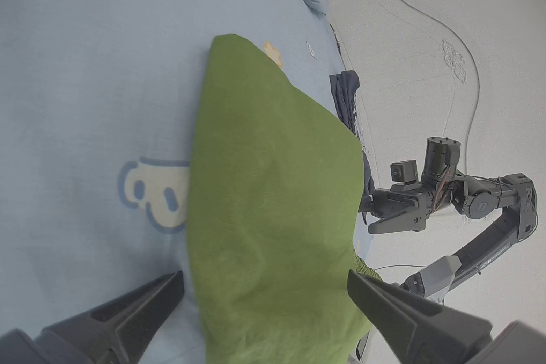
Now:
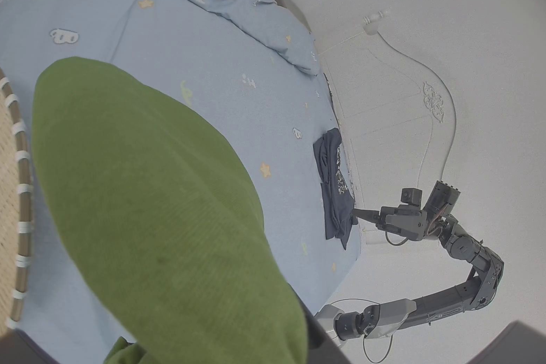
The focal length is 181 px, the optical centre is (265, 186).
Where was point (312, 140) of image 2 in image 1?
[327, 71]
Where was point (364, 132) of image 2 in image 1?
[378, 88]
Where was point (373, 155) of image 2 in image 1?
[389, 114]
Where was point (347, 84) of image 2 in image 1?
[357, 36]
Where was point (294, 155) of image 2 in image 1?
[310, 70]
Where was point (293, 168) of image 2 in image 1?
[311, 84]
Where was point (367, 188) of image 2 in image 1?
[382, 152]
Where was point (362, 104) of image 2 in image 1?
[375, 58]
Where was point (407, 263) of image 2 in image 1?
[428, 243]
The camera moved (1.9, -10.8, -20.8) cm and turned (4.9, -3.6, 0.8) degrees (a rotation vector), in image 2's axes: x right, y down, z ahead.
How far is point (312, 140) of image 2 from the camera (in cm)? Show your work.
In image 1: (327, 71)
Lens distortion: too large to triangulate
Depth by eye ≈ 65.5 cm
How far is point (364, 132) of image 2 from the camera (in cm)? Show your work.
In image 1: (378, 88)
Lens distortion: too large to triangulate
Depth by eye ≈ 92.5 cm
